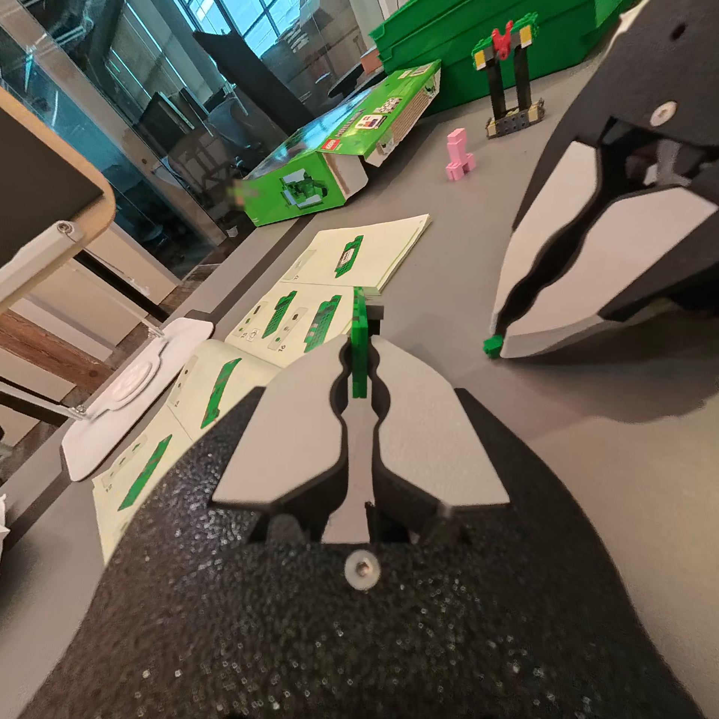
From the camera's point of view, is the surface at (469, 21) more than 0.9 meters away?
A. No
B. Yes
A
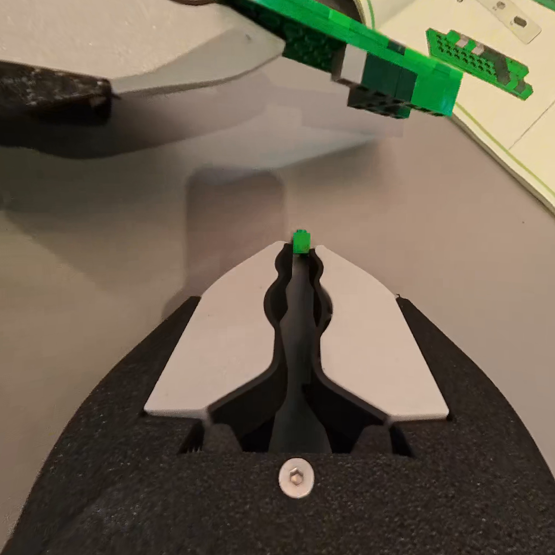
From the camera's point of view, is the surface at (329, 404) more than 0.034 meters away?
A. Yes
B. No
A
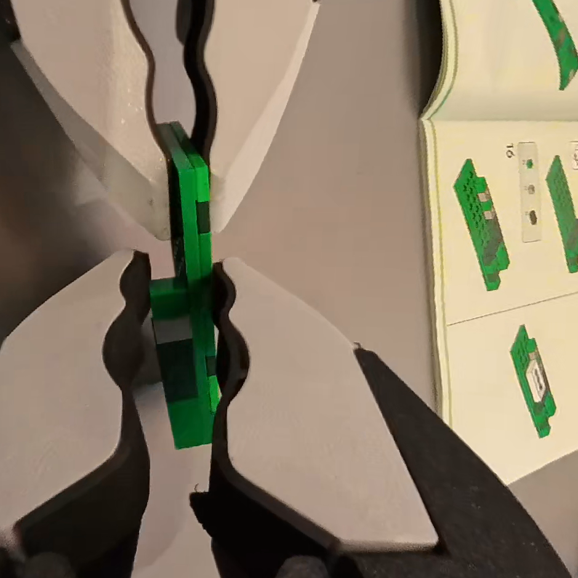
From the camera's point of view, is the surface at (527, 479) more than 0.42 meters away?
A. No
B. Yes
A
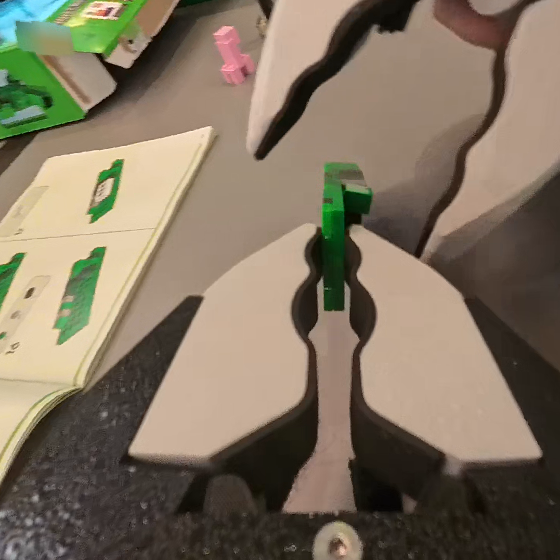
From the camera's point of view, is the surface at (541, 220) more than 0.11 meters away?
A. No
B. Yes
B
